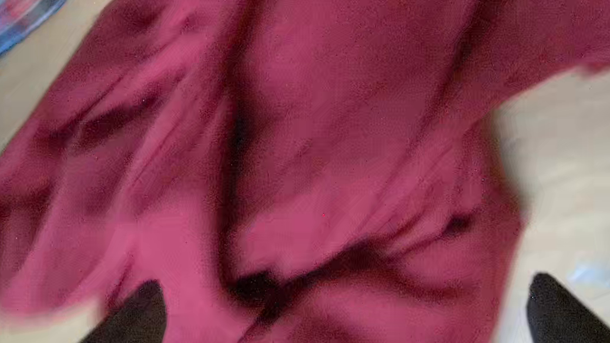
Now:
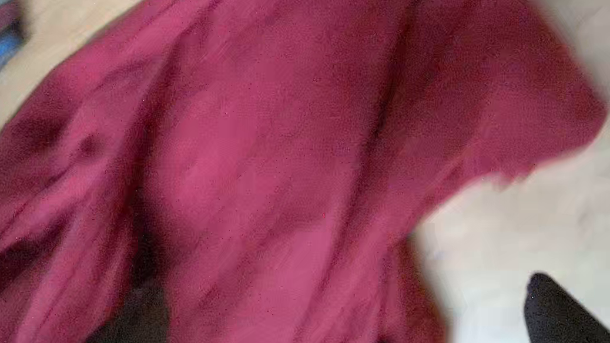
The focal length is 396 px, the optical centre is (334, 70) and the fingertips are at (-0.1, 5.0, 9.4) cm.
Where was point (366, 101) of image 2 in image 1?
out of view
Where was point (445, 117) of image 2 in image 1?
[537, 8]
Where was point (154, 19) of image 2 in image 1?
out of view
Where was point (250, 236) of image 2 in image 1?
[340, 106]
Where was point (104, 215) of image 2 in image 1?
[208, 77]
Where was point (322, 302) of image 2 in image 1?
[404, 172]
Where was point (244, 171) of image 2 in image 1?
[337, 49]
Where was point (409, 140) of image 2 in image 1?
[500, 27]
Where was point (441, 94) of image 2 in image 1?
out of view
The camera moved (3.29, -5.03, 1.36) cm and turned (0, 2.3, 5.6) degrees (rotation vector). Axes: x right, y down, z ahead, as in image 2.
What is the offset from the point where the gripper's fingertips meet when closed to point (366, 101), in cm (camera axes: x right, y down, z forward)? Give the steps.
Match in image 1: out of view, so can't triangulate
Depth ≈ 16.5 cm
Right of the camera = (x − centre x) × depth / focal length = (366 − 334) × 16.5 / 396 = 1.3 cm
Down from the camera = (y − centre y) × depth / focal length = (101 − 70) × 16.5 / 396 = 1.3 cm
From the fingertips = (right, down, depth) − fingertips = (1.3, 1.3, 16.5) − (-0.1, 5.0, 9.4) = (1.4, -3.7, 7.1) cm
Would the fingertips close on that exact spot? no
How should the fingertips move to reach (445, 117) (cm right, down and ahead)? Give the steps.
Match in image 1: (537, 8)
Lens distortion: small
Corrected for the turn = (537, 8) rotated by (0, -2.3, -5.6) degrees = (511, -9)
Parallax in y = -9 − 117 = -126 px
Pixels from centre = -9 − 70 = -79 px
Depth = (focal length × move down − pixels from centre × move ahead) / parallax = (396 × (-5.03) − (-79) × 1.36) / (-126) = (-1991.88 − (-107.44)) / (-126) = -1884.44 / (-126) = 15.0 cm
Right of the camera = (x − centre x) × depth / focal length = (445 − 334) × 15.0 / 396 = 4.2 cm
Down from the camera = (y − centre y) × depth / focal length = (117 − 70) × 15.0 / 396 = 1.8 cm
From the fingertips = (right, down, depth) − fingertips = (4.2, 1.8, 15.0) − (-0.1, 5.0, 9.4) = (4.3, -3.2, 5.6) cm
Would the fingertips close on that exact spot? no
